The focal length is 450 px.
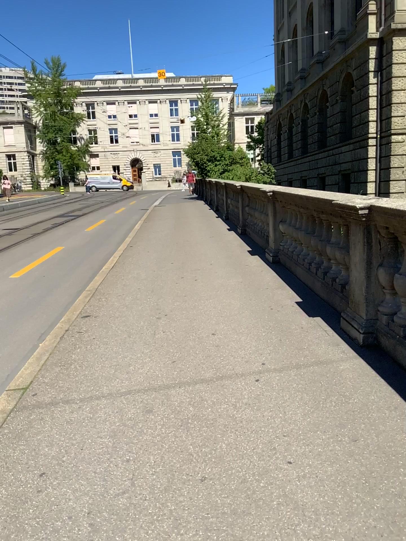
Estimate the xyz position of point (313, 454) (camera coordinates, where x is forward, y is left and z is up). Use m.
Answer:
(2.17, -0.53, -0.89)

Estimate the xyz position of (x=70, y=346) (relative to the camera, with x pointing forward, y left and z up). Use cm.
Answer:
(382, 114, -66)

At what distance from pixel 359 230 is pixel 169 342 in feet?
5.71

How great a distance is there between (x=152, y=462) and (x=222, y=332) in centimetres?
176

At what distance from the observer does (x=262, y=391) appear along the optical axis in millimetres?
2822

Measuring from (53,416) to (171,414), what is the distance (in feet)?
2.37

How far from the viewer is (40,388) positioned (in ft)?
10.1

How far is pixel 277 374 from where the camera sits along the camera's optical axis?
303 centimetres

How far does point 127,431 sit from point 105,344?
4.52 ft

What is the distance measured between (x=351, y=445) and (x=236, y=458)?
56cm

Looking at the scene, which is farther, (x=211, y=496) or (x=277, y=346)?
(x=277, y=346)

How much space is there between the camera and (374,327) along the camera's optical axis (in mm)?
3338

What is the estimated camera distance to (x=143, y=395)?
2.89m

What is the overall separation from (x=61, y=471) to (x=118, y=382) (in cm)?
93

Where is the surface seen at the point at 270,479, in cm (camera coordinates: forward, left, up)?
(202, -30, -95)

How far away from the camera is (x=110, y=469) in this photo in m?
2.19

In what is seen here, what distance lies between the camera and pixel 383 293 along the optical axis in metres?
3.21

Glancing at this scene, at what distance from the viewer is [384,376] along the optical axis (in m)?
2.83

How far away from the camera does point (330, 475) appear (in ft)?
6.61
